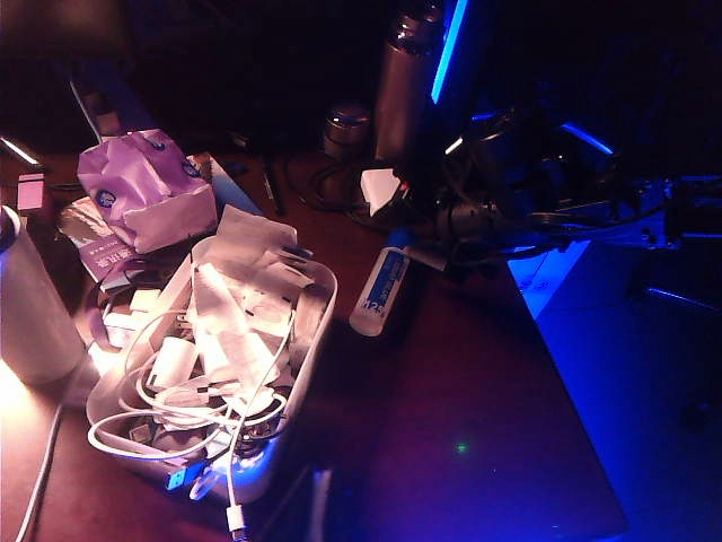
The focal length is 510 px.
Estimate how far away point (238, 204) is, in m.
0.66
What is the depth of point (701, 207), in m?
0.33
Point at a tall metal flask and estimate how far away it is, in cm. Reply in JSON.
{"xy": [405, 85], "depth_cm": 66.6}
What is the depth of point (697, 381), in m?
1.52
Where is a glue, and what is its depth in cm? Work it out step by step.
Location: (382, 291)
Edge pixels: (369, 275), (398, 288)
Size in pixels = √((398 - 369)² + (288 - 275)²) = 32 px
Physical size ≈ 3.8 cm
Depth = focal length · physical size / size in pixels = 510 · 3.8 / 32 = 60.6 cm
